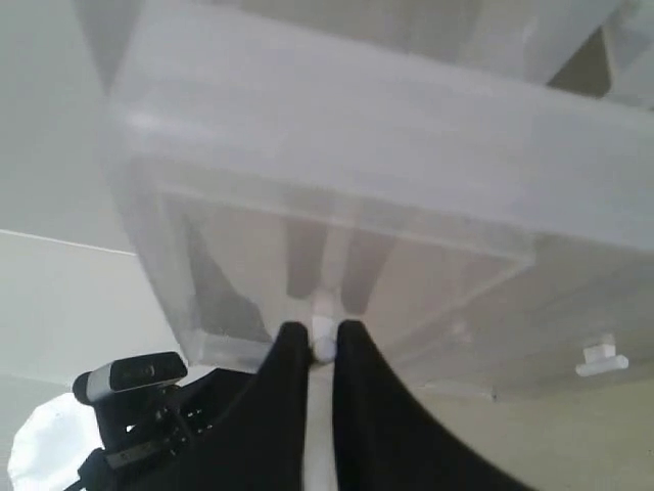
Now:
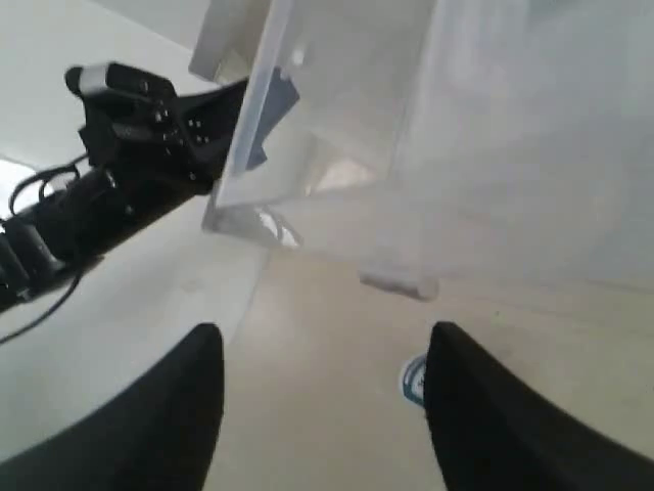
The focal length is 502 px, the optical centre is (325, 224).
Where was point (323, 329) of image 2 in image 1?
out of view
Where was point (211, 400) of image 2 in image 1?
on the gripper
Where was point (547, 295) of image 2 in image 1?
out of view
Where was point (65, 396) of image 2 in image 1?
out of view
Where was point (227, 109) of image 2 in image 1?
[221, 396]
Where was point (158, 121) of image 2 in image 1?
[159, 425]
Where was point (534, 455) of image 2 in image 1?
on the gripper
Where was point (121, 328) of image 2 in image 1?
out of view
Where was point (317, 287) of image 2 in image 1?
out of view
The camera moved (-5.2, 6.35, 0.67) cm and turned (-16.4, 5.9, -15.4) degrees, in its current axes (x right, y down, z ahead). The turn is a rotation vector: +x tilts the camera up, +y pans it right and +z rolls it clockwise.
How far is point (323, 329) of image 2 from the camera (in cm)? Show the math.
Same point in image 1: out of view, so can't triangulate
Depth ≈ 56.5 cm
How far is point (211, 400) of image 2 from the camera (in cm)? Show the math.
Same point in image 1: it moves with the camera, so can't triangulate
Depth ≈ 10.5 cm
